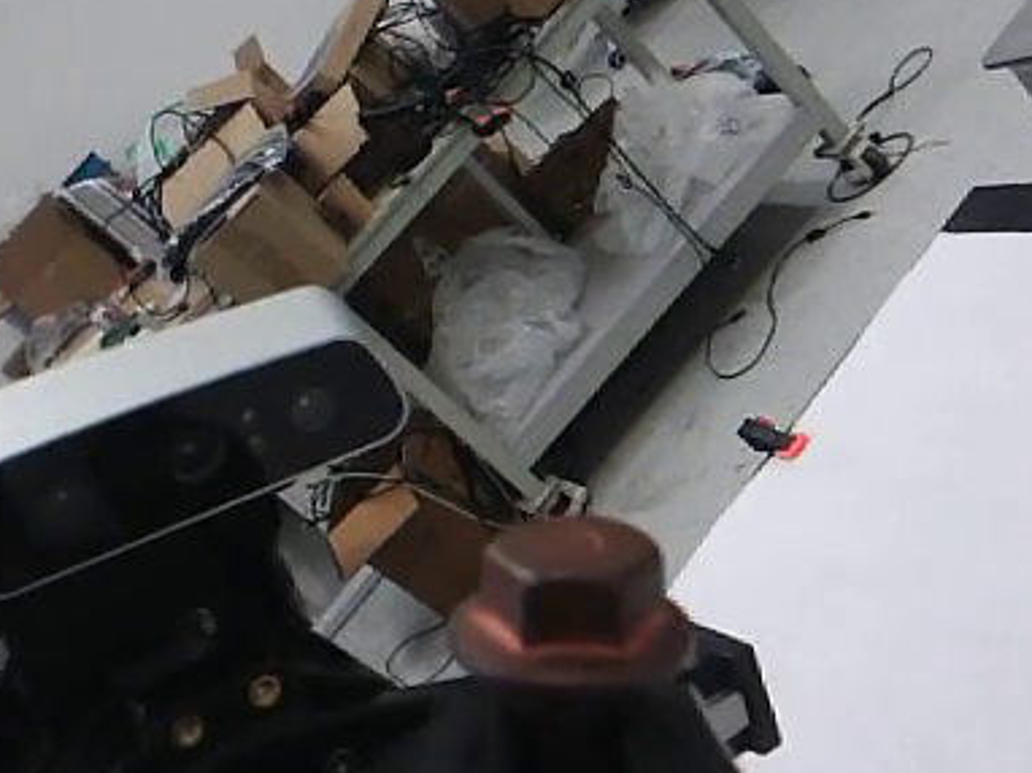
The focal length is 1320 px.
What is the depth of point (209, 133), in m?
3.22
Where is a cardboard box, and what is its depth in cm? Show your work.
Pixel: (52, 266)
Edge pixels: (16, 307), (91, 233)
Size in pixels = sqrt((91 - 16)^2 + (307 - 233)^2) = 105 px
Actual size ≈ 30.6 cm
Depth = focal length * actual size / size in pixels = 1320 * 30.6 / 105 = 384.7 cm
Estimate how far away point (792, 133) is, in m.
2.85
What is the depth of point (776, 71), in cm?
280.8
